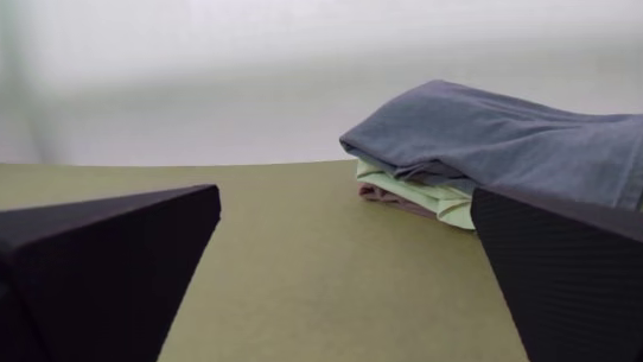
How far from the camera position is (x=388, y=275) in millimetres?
327

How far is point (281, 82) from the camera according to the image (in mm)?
642

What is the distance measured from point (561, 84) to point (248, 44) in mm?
522

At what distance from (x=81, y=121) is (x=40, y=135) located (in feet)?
0.511

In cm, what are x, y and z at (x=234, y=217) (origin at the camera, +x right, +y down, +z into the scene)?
(-9.9, 4.4, 45.8)

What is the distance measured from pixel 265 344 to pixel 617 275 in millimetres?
256

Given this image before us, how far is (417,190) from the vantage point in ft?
1.294

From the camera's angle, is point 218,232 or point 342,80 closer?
point 218,232

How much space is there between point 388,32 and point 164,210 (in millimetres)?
569

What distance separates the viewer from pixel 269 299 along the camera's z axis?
318mm

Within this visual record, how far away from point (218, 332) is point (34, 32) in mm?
786

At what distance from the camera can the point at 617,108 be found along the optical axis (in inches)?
22.48

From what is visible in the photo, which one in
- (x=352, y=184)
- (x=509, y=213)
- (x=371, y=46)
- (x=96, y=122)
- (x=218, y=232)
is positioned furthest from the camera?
(x=96, y=122)

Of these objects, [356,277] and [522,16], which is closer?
[356,277]

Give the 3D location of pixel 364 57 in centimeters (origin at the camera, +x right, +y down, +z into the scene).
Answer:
(6.6, -18.9, 60.5)

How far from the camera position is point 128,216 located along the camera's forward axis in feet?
0.231

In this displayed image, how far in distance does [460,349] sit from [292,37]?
519 mm

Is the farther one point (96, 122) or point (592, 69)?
point (96, 122)

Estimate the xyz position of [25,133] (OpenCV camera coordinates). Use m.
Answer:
(-0.714, -0.070, 0.790)

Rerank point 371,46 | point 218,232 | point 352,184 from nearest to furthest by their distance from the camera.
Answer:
1. point 218,232
2. point 352,184
3. point 371,46

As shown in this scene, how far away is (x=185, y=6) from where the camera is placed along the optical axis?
0.613 meters

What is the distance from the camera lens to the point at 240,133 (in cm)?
69.0

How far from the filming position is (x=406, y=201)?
41.8cm
